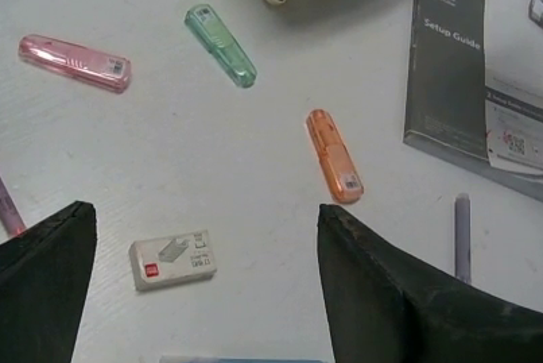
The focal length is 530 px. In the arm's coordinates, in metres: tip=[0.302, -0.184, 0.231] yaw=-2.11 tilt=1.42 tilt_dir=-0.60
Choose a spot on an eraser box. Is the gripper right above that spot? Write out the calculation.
Eraser box: at (171, 261)
Spot straight below the gripper: (97, 349)
Gap right in the image ≈ 0.041 m
Gap up in the image ≈ 0.058 m
Image right, in the arm's axes = (cos(yaw), sin(yaw)) = (cos(-2.11), sin(-2.11)) = (-0.513, -0.858)
Image up, in the arm's axes = (-sin(yaw), cos(yaw)) = (0.858, -0.513)
Move = gap right * image right + gap up * image up = 0.041 * (-0.513, -0.858) + 0.058 * (0.858, -0.513) = (0.029, -0.065) m
Target = tip + move = (0.302, -0.184) + (0.029, -0.065) = (0.331, -0.249) m
Distance to move = sqrt(0.029^2 + (-0.065)^2) = 0.071 m
Lined up (within 0.02 m)? 0.071 >= 0.02, so no
